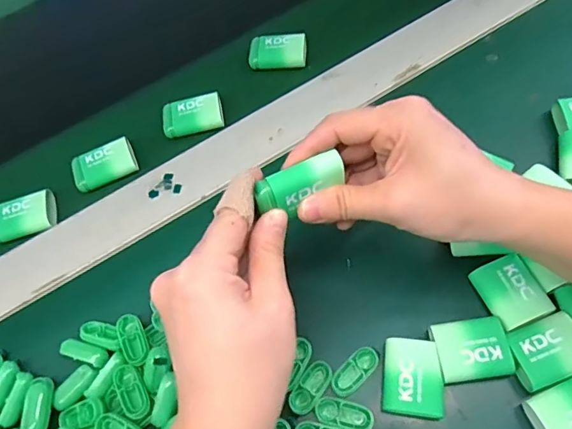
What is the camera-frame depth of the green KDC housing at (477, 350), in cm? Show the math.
Edge pixels: (438, 355), (508, 344)
Physical size parallel to the image plane ~ 4.3 cm
Size in pixels = sqrt((508 - 438)**2 + (355 - 344)**2) = 71 px
Focal length ~ 480 px
Distance from the camera = focal length * physical size / size in pixels = 480 * 4.3 / 71 = 29.1 cm
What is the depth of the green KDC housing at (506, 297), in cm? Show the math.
Edge pixels: (491, 261), (531, 321)
Physical size parallel to the image plane ~ 4.5 cm
Size in pixels = sqrt((531 - 491)**2 + (321 - 261)**2) = 72 px
Distance from the camera = focal length * physical size / size in pixels = 480 * 4.5 / 72 = 30.0 cm
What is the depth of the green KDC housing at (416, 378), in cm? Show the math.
Edge pixels: (412, 339), (412, 417)
Physical size parallel to the image plane ~ 4.6 cm
Size in pixels = 417 - 339 = 78 px
Distance from the camera = focal length * physical size / size in pixels = 480 * 4.6 / 78 = 28.3 cm
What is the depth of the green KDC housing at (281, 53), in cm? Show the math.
Edge pixels: (248, 55), (307, 50)
Physical size parallel to the image plane ~ 5.3 cm
Size in pixels = sqrt((307 - 248)**2 + (55 - 50)**2) = 59 px
Distance from the camera = focal length * physical size / size in pixels = 480 * 5.3 / 59 = 43.1 cm
